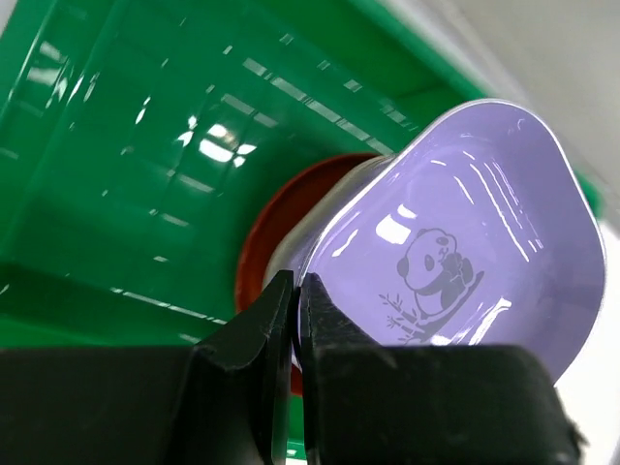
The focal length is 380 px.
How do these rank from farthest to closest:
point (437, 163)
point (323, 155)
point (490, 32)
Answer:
point (490, 32), point (323, 155), point (437, 163)

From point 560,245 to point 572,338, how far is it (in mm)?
46

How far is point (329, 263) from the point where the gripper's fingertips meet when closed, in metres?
0.020

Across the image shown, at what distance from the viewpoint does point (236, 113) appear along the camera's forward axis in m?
0.223

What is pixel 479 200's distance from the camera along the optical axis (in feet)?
0.616

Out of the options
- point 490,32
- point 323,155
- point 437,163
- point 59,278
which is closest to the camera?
point 437,163

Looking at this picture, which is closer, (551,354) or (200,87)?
(551,354)

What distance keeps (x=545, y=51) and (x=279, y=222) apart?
0.293m

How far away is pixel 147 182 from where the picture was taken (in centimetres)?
21.0

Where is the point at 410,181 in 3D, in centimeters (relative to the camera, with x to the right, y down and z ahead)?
(4.5, -2.6, 17.3)

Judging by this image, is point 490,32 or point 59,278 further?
point 490,32

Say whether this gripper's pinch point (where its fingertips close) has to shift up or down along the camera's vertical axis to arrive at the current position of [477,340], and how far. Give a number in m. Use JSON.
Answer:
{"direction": "down", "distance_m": 0.037}

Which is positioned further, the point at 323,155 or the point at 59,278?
the point at 323,155

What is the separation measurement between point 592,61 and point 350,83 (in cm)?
27.0

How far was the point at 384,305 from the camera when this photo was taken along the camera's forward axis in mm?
177

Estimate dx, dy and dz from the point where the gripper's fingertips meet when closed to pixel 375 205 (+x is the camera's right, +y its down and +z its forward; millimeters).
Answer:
(34, -30, 18)

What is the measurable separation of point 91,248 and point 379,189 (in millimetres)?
156

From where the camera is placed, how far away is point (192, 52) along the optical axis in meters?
0.207

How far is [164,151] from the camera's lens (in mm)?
211

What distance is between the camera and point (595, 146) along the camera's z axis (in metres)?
0.372

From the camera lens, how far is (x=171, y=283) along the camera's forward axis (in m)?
0.225

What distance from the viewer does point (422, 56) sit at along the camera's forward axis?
206 mm

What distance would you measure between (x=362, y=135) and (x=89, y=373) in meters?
0.248

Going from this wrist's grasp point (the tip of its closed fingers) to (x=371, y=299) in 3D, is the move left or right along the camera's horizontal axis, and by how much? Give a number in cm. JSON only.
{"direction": "right", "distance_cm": 3.3}

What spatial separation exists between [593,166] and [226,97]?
1.215 feet

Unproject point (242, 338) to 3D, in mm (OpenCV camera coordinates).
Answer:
(-15, 22, 82)

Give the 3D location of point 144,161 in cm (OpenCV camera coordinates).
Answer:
(-9.2, -4.2, 20.7)
